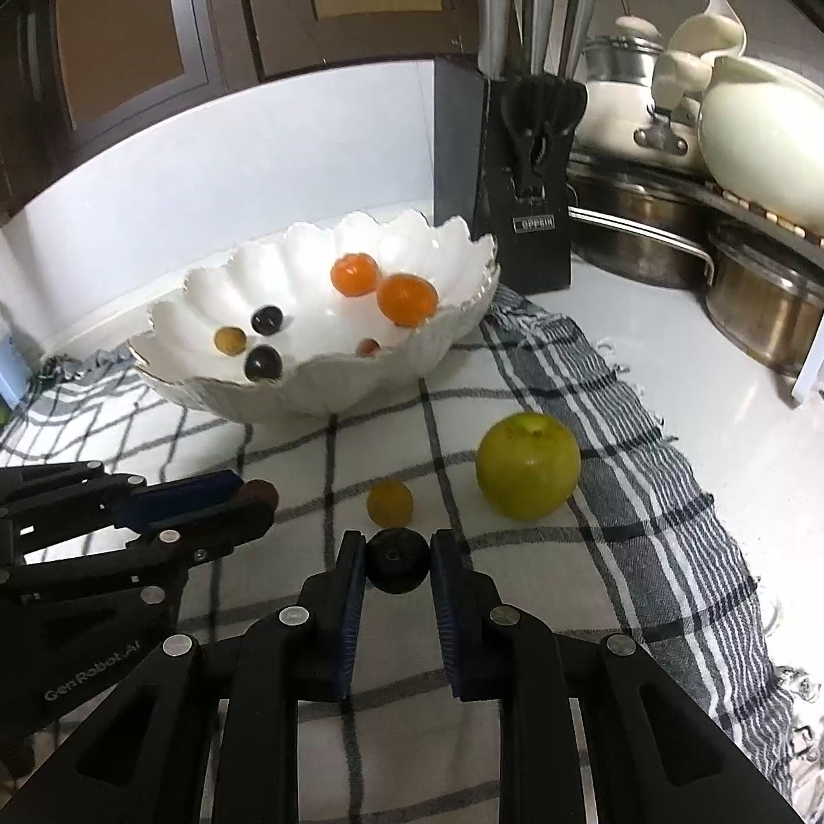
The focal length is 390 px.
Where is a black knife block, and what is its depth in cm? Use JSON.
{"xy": [474, 156], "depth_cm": 24.7}
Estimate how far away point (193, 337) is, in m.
0.301
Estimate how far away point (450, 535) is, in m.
0.117
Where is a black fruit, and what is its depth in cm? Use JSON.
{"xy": [397, 556], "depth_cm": 11.7}
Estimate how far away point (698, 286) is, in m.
0.315
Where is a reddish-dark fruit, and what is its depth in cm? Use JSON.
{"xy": [263, 364], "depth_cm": 25.7}
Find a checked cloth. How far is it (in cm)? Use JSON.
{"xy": [636, 556], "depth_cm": 15.0}
